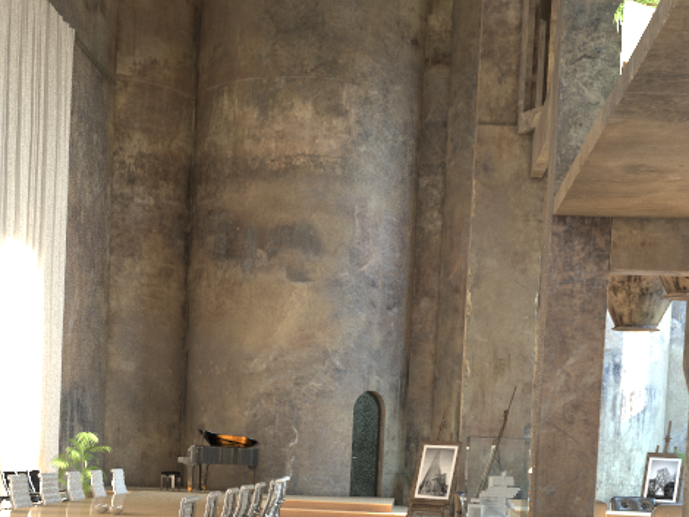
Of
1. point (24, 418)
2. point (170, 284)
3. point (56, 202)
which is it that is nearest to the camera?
point (24, 418)

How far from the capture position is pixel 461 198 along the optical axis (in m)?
28.6

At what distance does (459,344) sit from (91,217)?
26.7 ft

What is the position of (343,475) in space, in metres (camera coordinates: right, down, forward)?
(0.00, 4.52, 27.01)

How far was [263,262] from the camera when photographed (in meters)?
27.5

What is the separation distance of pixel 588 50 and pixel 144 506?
257 inches

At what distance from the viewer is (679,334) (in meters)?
28.7

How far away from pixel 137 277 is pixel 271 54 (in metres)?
5.39

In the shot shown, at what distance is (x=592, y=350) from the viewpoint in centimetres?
1348

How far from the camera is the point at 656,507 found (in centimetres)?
1517

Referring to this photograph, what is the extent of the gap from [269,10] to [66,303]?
25.8 ft

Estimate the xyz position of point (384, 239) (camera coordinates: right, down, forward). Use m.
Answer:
(0.85, -0.37, 28.16)

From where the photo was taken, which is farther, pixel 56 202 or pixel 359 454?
pixel 359 454

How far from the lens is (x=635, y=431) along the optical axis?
2711cm

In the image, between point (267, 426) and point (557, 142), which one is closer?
point (557, 142)

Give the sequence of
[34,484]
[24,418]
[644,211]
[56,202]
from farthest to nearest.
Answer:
[56,202] > [24,418] > [34,484] > [644,211]

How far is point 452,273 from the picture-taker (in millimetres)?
28497

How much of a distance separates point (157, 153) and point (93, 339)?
4614mm

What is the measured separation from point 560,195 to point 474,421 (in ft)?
26.0

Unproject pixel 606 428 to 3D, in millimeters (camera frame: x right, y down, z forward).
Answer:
(5421, 3482, 26735)

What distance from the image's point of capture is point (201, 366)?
28.1 m

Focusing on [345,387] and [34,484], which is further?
[345,387]

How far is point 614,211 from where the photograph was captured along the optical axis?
13371 millimetres
